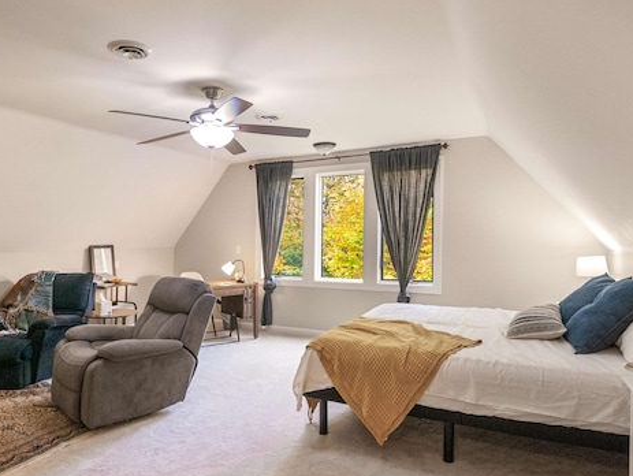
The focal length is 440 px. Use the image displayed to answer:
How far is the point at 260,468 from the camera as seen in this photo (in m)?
2.58

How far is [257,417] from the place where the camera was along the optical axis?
3.32 metres

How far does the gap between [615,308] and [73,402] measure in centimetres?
360

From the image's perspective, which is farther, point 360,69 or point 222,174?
point 222,174

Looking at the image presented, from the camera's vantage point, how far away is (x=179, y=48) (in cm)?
267

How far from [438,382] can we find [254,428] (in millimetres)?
1337

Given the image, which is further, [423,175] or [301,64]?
[423,175]

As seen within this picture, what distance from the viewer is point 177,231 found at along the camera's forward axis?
22.7 ft

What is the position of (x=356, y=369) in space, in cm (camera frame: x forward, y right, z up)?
(283, 24, -83)

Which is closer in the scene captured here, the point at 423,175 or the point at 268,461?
the point at 268,461

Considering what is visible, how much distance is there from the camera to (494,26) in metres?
2.13

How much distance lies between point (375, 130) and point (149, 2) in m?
2.98

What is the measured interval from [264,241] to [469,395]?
4.08 metres

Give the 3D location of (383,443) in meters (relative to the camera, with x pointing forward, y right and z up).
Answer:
(2.83, 0.42, -1.30)

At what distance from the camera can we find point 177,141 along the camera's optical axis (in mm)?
5067

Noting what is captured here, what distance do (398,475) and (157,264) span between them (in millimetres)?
5258

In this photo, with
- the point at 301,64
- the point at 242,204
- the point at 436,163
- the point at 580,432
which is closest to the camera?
the point at 580,432

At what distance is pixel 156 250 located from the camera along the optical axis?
268 inches

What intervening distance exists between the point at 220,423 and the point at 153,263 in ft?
13.4

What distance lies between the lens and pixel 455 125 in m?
4.63

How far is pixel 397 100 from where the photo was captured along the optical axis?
3778mm

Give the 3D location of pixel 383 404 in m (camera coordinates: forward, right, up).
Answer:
(2.72, 0.40, -1.01)

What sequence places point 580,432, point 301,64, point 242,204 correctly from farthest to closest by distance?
point 242,204 > point 301,64 > point 580,432
